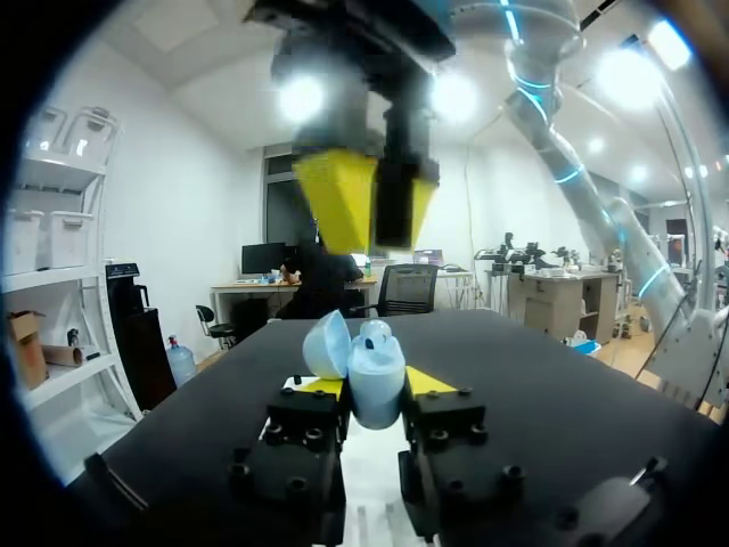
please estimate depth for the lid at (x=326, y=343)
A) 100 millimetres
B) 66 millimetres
A)
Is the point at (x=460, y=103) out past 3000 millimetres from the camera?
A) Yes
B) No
B)
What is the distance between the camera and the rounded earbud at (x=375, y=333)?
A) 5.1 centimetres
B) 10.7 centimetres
B)
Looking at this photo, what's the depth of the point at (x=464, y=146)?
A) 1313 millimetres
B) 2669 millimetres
B)
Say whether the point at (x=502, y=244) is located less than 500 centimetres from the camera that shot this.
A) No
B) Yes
B)
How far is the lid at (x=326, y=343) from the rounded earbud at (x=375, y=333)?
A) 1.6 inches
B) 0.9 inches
B)
